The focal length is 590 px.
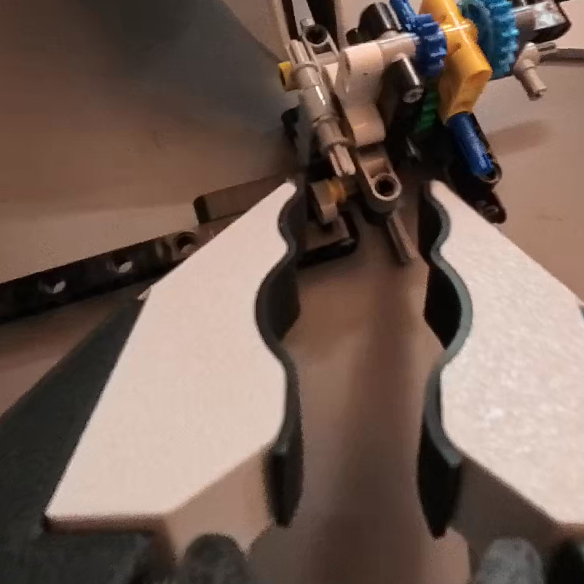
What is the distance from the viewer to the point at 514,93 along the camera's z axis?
185 millimetres

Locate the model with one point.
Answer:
(393, 81)

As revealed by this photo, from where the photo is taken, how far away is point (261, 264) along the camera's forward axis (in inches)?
4.06

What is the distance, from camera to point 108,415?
0.263 ft

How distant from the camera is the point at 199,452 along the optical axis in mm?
74

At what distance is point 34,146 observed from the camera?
0.177 m

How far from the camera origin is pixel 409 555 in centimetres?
14.7

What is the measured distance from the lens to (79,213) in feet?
0.562
